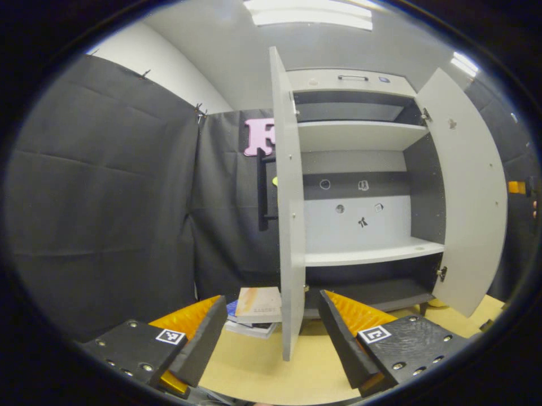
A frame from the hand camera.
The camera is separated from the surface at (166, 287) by 74.4 centimeters.
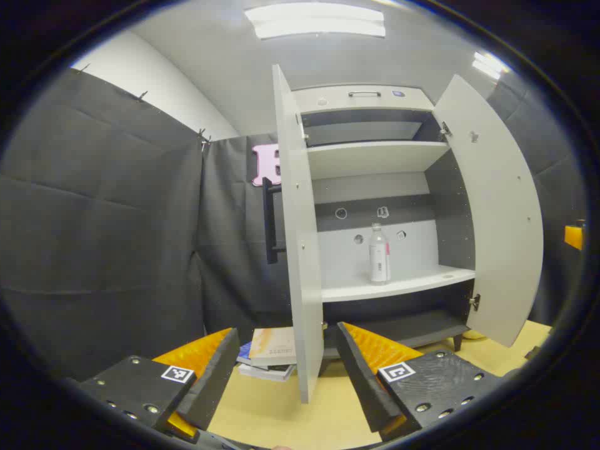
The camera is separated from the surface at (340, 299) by 48.1 centimeters.
